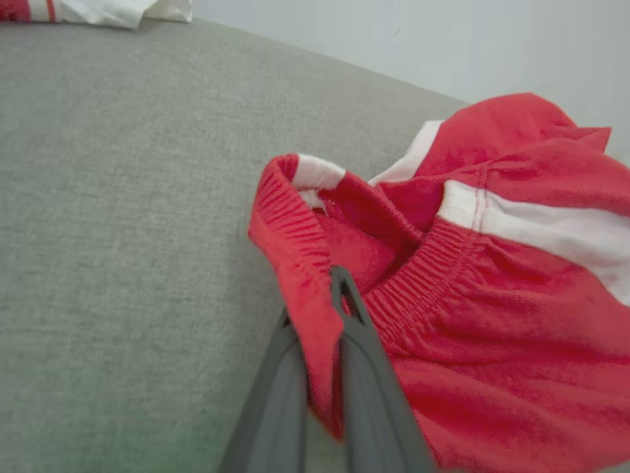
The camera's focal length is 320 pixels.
Depth to the spot at (x=472, y=181), please. Answer in m.
~0.136 meters
does the camera sit more than 0.07 meters from the spot at (x=553, y=216)
Yes or no?
Yes
Say how much deeper the spot at (x=478, y=51) sits than the spot at (x=29, y=40). Answer in m.
~0.420 meters
Can you tell how far the spot at (x=449, y=47) is from the camera? Answer in m.
~0.585 meters
